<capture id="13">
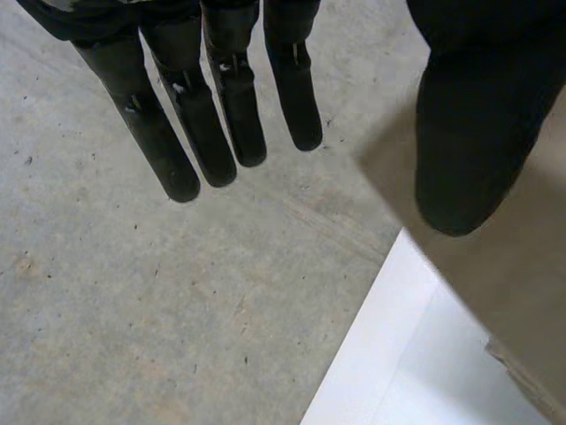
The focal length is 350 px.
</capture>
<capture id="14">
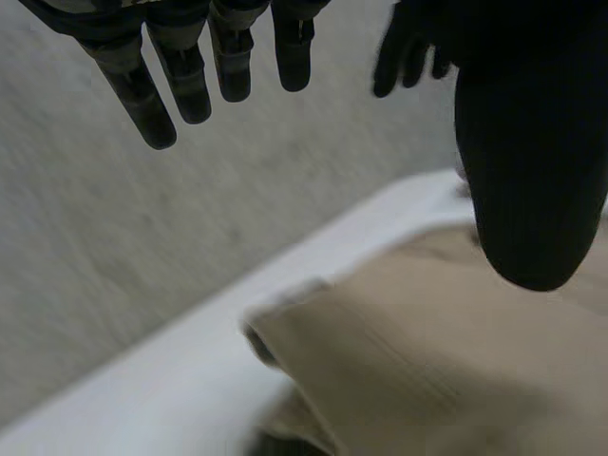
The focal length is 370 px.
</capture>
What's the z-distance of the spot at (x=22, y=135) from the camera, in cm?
~45 centimeters
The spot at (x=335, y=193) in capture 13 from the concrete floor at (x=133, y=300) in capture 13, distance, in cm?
~31 centimeters
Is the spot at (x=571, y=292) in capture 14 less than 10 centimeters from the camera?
no
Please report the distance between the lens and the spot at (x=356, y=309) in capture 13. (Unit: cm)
~48 centimeters
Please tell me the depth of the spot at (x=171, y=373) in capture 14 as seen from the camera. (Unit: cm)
~39 centimeters
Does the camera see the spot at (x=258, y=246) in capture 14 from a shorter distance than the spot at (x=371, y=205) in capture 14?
yes
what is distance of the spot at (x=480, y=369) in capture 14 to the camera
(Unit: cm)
~22 centimeters
